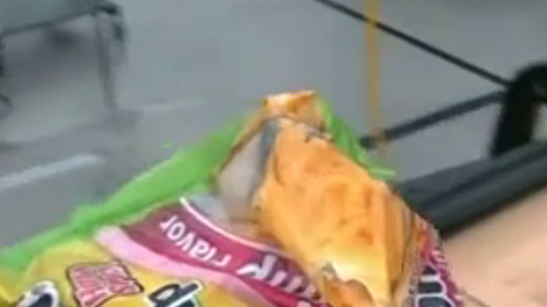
Estimate how far from the lens the spot at pixel x=457, y=11 is. Use feet. Format: JSON
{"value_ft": 10.7}

farther from camera: the spot at pixel x=396, y=248 or the spot at pixel x=19, y=82? Format: JSON
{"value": "spot at pixel x=19, y=82"}

I'd like the distance from the camera to the spot at pixel x=56, y=117. Use feet. Format: JSON
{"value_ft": 7.3}

What's the distance to the spot at pixel x=320, y=250 from the camera position in feet? Format: JSON
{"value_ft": 0.4}

What's the depth to the spot at pixel x=447, y=109 in feet? Format: JSON
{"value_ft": 7.7}

